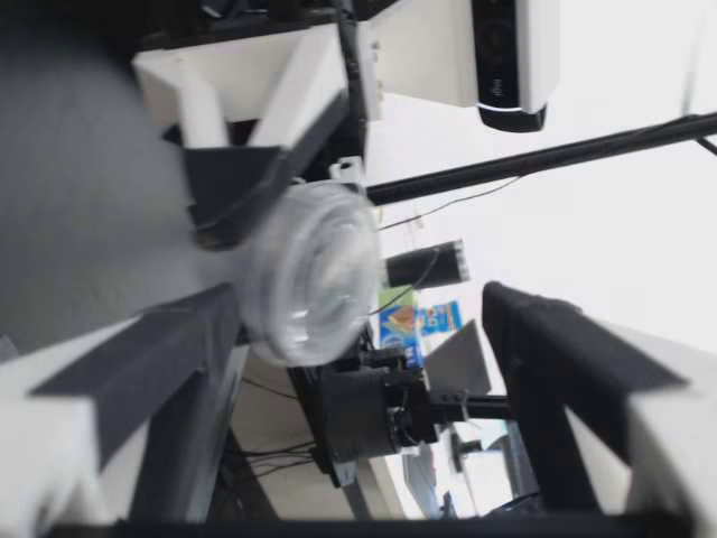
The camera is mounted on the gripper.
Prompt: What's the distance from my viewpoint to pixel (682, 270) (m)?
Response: 2.03 m

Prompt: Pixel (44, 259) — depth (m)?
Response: 0.36 m

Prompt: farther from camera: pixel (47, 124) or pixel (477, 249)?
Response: pixel (477, 249)

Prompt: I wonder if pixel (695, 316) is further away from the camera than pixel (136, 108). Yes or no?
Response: yes

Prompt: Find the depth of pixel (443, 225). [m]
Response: 1.98 m

